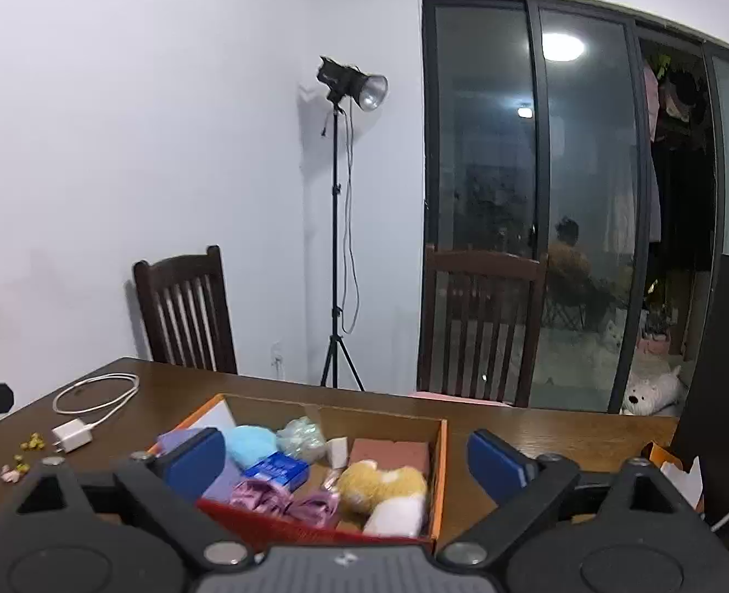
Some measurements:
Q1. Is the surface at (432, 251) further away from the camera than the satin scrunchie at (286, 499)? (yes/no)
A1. Yes

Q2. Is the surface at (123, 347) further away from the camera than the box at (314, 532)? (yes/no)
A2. Yes

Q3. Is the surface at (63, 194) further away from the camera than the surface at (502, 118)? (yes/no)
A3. No

